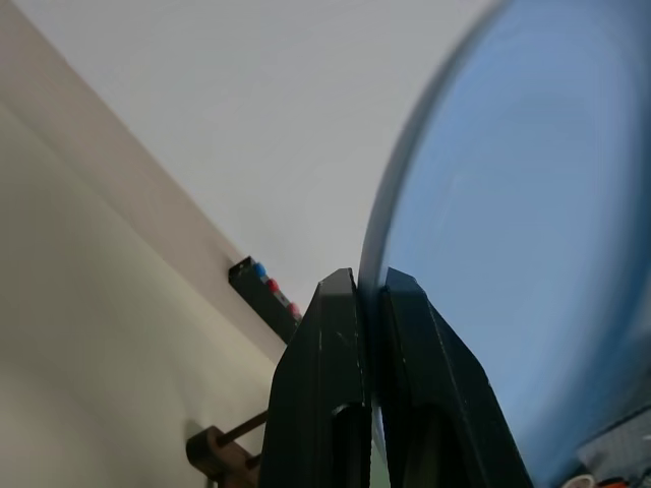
Query: How far off is the surface at (550, 116) from the surface at (167, 151)? No need to be exact. Spell it out.
Result: Fifty-five centimetres.
Query: Identify the one closer to the camera: the surface at (530, 197) or the surface at (167, 151).
Result: The surface at (530, 197).
Query: How far does the surface at (39, 25) lie from the point of view of this shot? No need to be exact. Spell it out.
Result: Forty-seven centimetres.
Query: From this vantage point, how far off is the surface at (252, 269)? No need to be exact. Spell it out.
Result: Fifty-nine centimetres.
